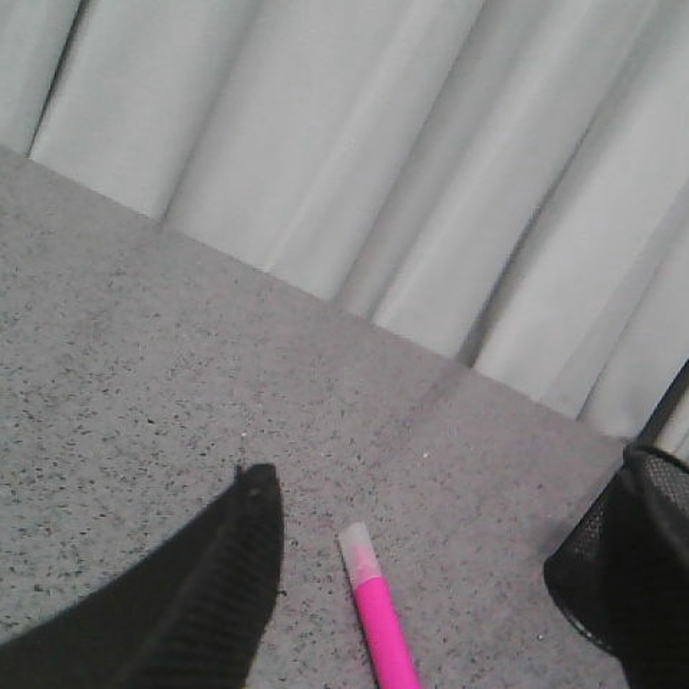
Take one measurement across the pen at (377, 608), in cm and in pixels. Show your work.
Real size ~ 1.7 cm
Opposite edges: (357, 615), (393, 604)
Size in the image = sqrt((393 - 357)**2 + (615 - 604)**2) = 38 px
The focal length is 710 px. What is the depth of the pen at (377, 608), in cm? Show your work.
Distance = focal length * real size / size in the image = 710 * 1.7 / 38 = 31.8 cm
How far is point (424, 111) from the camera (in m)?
0.59
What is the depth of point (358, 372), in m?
0.55
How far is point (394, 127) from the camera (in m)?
0.58
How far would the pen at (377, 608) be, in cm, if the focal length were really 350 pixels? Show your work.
Distance = focal length * real size / size in the image = 350 * 1.7 / 38 = 15.7 cm
